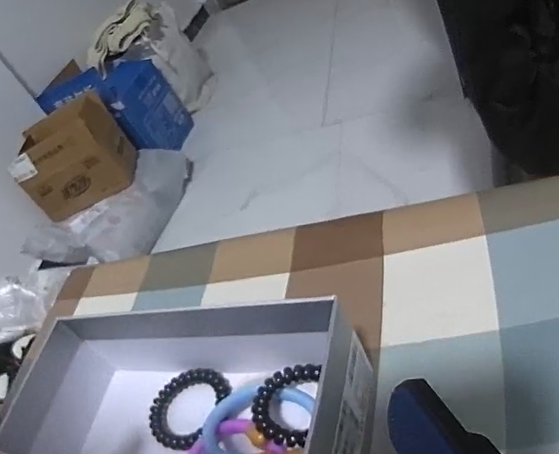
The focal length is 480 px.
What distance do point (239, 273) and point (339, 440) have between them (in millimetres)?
169

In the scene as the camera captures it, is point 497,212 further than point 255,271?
No

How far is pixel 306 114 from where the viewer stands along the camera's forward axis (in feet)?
4.274

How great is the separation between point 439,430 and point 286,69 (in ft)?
5.172

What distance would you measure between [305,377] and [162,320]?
0.264ft

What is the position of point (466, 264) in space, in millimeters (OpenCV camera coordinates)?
(106, 20, 257)

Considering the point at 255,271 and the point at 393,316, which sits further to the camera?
the point at 255,271

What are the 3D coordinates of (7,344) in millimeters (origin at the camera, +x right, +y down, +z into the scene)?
(-653, 288, 1014)

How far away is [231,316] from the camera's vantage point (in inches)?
8.96

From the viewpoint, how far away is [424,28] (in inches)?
54.22

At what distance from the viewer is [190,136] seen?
4.897ft

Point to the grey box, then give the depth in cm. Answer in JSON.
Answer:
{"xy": [322, 406], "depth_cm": 17.0}

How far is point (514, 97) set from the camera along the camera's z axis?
15.65 inches

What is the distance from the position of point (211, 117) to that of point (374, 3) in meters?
0.780

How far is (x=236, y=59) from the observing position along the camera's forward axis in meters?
1.802

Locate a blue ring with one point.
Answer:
(240,422)

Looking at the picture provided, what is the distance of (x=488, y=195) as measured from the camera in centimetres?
28.2

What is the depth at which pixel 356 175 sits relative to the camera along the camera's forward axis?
104.1 cm

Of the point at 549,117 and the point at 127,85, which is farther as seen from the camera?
the point at 127,85
